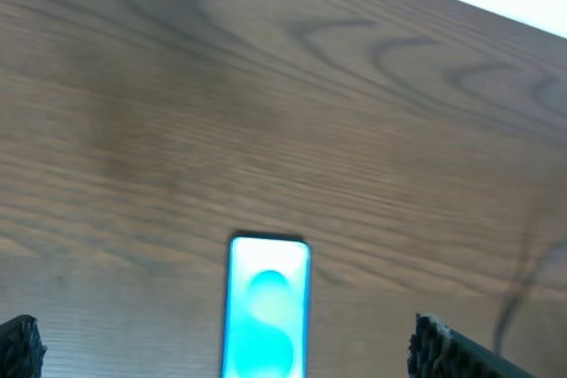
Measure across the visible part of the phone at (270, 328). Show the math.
Real size ≈ 7.4 cm
Edge pixels: (224, 326), (306, 330)
Size in pixels = √((306 − 224)² + (330 − 326)²) = 82 px
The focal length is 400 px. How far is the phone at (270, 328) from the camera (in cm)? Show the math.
Depth = focal length × real size / size in pixels = 400 × 7.4 / 82 = 36.1 cm
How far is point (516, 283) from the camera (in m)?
0.444
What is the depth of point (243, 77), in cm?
37.4
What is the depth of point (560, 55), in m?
0.520
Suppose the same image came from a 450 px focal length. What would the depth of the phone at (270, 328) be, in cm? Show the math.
Depth = focal length × real size / size in pixels = 450 × 7.4 / 82 = 40.6 cm
